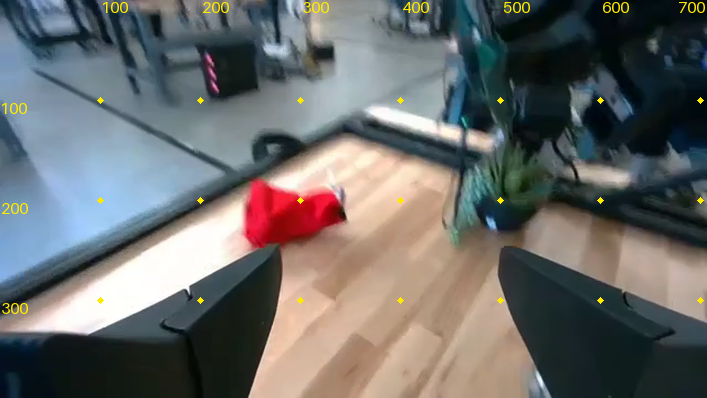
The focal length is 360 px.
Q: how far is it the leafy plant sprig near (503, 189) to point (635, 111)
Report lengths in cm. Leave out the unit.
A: 26.9
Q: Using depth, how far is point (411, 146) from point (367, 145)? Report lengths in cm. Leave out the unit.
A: 9.7
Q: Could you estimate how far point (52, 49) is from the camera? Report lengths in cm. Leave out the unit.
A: 491.4
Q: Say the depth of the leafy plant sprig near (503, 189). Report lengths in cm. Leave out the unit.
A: 49.7
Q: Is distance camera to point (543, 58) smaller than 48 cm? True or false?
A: true
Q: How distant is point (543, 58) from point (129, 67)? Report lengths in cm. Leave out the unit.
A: 466.0
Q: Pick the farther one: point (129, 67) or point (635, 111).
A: point (129, 67)
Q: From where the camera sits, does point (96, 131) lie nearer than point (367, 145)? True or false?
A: false
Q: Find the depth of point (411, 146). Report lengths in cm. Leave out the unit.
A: 75.9
